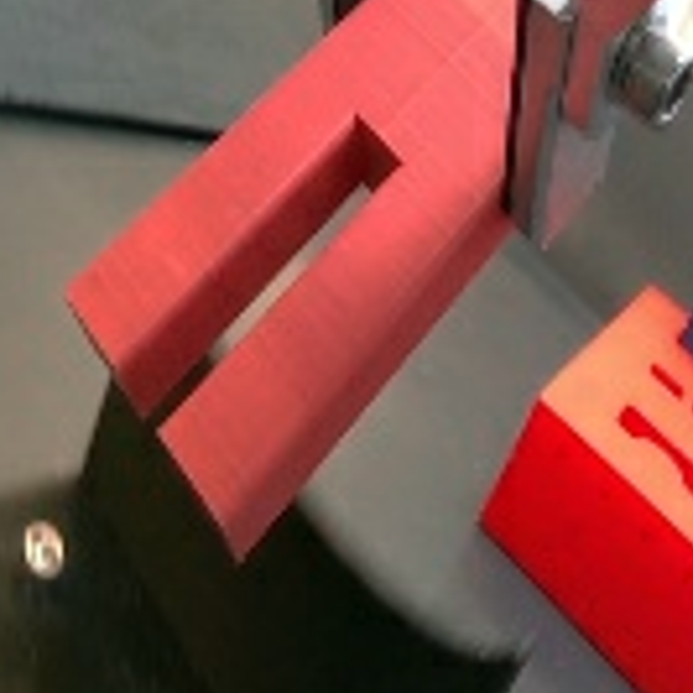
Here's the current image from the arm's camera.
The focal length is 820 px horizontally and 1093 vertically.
**How far off is the spot at pixel (508, 596) from whoever took this picture?**
It's about 12.1 inches away.

**Tell me if the spot at pixel (101, 424) is beyond 20 inches from the camera. (yes/no)**
No.

**I'm checking: the spot at pixel (544, 674) further than 6 inches from the camera? (yes/no)**
Yes.

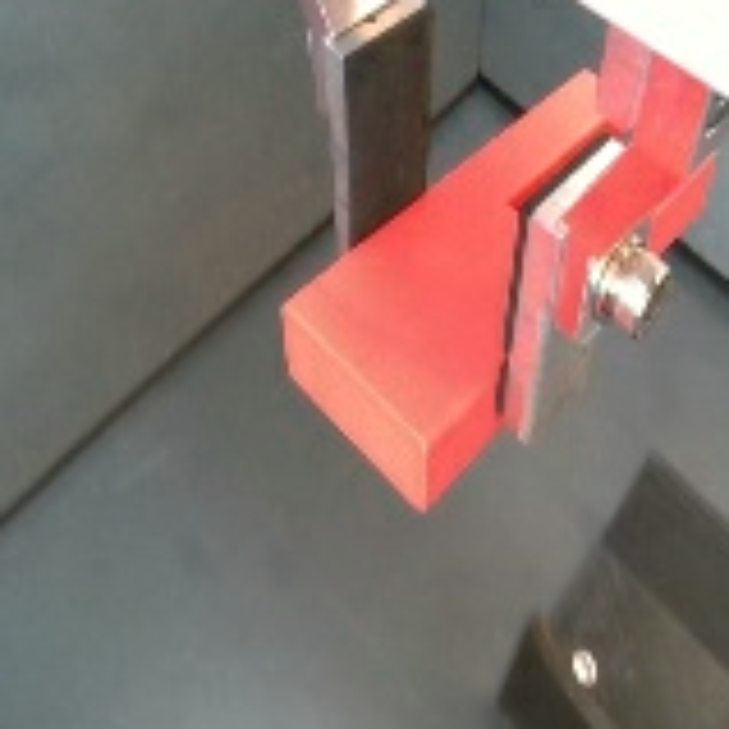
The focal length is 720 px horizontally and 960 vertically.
**How far off is the spot at pixel (185, 607) from whoever took this picture?**
It's about 12.9 inches away.

**Tell me if the spot at pixel (245, 566) is beyond 9.3 inches from the camera. (yes/no)**
Yes.

**I'm checking: the spot at pixel (502, 547) further than 20 inches from the camera? (yes/no)**
No.

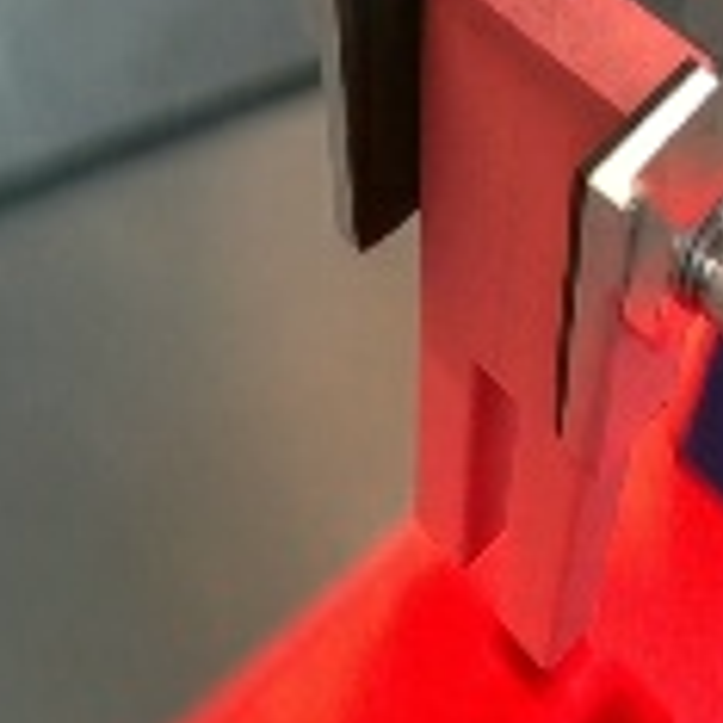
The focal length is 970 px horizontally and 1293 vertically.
**How far off is the spot at pixel (3, 169) from whoever took this picture?**
It's about 14.3 inches away.

**Tell me if the spot at pixel (244, 40) is beyond 7.7 inches from the camera. (yes/no)**
Yes.

**I'm checking: the spot at pixel (670, 515) further than 20 inches from the camera? (yes/no)**
No.

